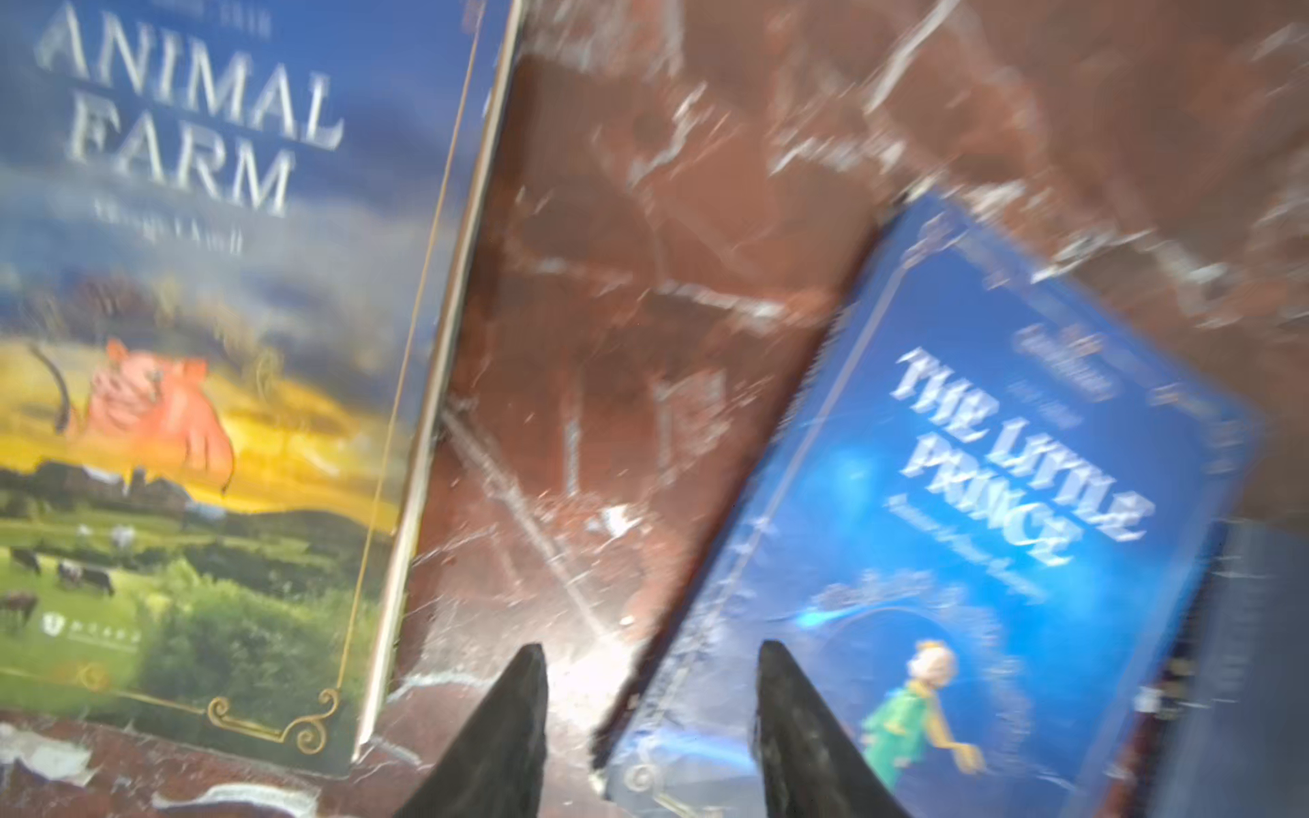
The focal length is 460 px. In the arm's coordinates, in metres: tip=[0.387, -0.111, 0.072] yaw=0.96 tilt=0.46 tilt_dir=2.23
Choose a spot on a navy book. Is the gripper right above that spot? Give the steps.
Navy book: at (1002, 470)
Spot straight below the gripper: (626, 558)
Error right in the image ≈ 0.127 m
Error up in the image ≈ 0.026 m
Image right, in the arm's axes = (cos(yaw), sin(yaw)) = (cos(0.96), sin(0.96)) = (0.574, 0.819)
Image up, in the arm's axes = (-sin(yaw), cos(yaw)) = (-0.819, 0.574)
Move = error right · image right + error up · image up = 0.127 · (0.574, 0.819) + 0.026 · (-0.819, 0.574) = (0.052, 0.119) m
Target = tip + move = (0.387, -0.111) + (0.052, 0.119) = (0.439, 0.008) m
Length of the move = √(0.052² + 0.119²) = 0.130 m
Lined up (within 0.02 m)? 0.130 ≥ 0.02, so no
